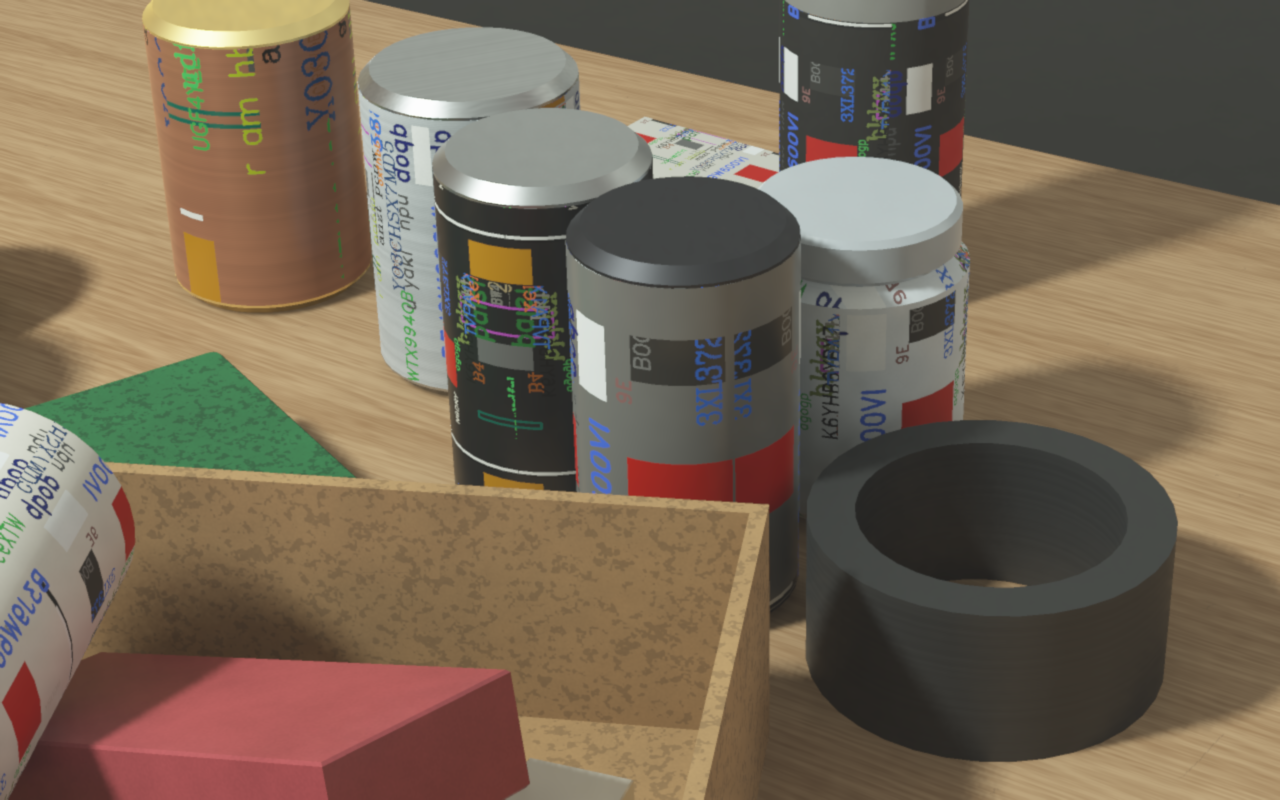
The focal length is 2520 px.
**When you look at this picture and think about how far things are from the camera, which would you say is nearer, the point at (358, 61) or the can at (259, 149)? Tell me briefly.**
Should be the can at (259, 149).

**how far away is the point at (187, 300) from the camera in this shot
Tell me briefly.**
Close to 93.8 cm.

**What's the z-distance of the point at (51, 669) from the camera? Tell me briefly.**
Estimated at 60.3 cm.

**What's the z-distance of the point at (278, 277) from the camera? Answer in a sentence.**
I'd estimate 91.7 cm.

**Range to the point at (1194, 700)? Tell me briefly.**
Roughly 70.8 cm.

